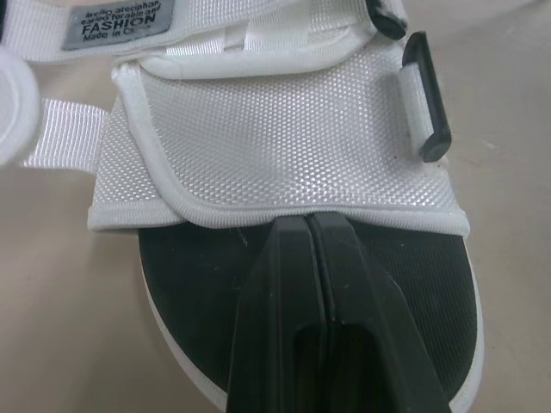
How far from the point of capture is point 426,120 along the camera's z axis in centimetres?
9.6

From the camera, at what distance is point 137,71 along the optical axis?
4.22 inches

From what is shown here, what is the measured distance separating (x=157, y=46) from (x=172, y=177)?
0.042 metres

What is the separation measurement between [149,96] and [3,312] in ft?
0.301

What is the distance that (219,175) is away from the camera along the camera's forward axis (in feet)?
0.324

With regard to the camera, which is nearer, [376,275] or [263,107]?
[376,275]

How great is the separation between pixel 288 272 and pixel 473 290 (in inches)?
2.59

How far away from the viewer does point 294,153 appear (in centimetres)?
10.3

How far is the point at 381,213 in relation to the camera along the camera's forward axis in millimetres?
92

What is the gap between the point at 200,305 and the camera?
0.091 meters

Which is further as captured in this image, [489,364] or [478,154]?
[478,154]

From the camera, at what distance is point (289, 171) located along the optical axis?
0.332 feet

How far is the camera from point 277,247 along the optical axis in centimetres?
6.8

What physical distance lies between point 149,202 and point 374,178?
68mm

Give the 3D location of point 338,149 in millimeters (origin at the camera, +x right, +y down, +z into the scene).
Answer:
(19, -17, 101)

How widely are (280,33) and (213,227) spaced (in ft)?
0.204

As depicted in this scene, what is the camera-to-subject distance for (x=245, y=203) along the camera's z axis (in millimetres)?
94

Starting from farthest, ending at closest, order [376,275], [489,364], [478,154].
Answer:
[478,154], [489,364], [376,275]

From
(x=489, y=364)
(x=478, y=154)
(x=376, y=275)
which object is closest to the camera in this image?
(x=376, y=275)

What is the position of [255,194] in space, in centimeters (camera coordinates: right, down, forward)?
(-0.6, -0.4, 9.6)

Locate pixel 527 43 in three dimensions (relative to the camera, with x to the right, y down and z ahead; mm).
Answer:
(124, -81, 165)
